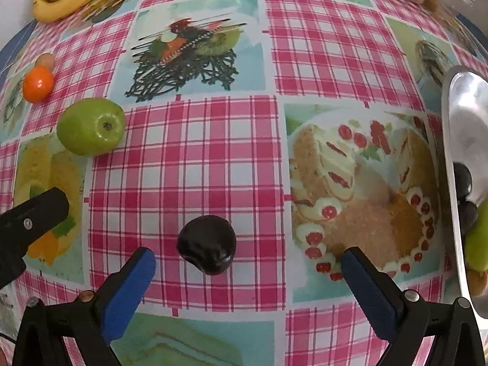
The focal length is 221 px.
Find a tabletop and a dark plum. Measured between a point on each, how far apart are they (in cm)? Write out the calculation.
Tabletop: at (190, 154), depth ≈ 12.0 cm
Dark plum: at (206, 244), depth ≈ 9.1 cm
Gap in the image plane ≈ 4.5 cm
Depth gap = 12.0 − 9.1 = 2.9 cm
Straight-line distance = √(gap in the image plane² + depth gap²) = √(4.5² + 2.9²) = 5.4 cm
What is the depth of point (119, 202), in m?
0.116
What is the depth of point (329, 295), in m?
0.104
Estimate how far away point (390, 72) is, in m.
0.130
